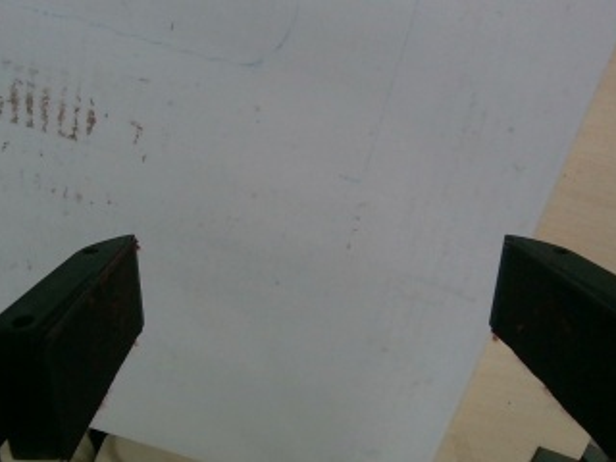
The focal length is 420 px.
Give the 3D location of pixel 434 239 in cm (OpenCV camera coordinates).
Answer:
(8.4, 0.6, 29.0)

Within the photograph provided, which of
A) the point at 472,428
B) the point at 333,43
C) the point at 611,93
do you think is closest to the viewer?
the point at 333,43

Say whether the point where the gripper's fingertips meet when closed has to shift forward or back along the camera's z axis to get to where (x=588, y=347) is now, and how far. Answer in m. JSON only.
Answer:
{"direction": "back", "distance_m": 0.037}

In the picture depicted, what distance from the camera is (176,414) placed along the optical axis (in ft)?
1.049

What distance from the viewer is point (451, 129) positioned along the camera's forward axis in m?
0.275

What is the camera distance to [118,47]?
0.264 metres

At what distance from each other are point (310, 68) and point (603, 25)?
0.578ft

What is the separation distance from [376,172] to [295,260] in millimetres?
81

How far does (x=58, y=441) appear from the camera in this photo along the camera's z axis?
0.062 meters

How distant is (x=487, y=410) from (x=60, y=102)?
38.6cm

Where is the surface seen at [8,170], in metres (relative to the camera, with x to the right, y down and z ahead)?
(-0.213, -0.043, 0.280)

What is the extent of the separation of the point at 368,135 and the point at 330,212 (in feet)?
0.185

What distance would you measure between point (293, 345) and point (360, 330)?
0.164ft

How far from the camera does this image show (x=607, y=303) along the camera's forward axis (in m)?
0.072

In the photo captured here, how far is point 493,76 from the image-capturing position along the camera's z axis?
0.882ft

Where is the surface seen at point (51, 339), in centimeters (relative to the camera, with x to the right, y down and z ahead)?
(-3.8, 1.6, 5.9)

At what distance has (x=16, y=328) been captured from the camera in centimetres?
5.9

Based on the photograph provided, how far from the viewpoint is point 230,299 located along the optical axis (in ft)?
0.982

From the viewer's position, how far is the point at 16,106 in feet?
0.891

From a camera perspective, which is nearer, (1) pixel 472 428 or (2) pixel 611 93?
(2) pixel 611 93

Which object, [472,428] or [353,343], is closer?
[353,343]

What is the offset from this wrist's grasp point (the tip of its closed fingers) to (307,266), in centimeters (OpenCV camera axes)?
(-0.1, 1.8, 18.2)

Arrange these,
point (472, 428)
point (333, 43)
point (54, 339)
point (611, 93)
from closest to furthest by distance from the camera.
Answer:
point (54, 339) < point (333, 43) < point (611, 93) < point (472, 428)

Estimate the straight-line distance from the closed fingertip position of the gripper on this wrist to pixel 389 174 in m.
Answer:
0.182

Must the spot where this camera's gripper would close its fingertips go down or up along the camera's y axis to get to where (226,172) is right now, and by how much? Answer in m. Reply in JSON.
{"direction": "up", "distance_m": 0.046}

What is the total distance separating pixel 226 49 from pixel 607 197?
0.904 ft

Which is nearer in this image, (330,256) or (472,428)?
(330,256)
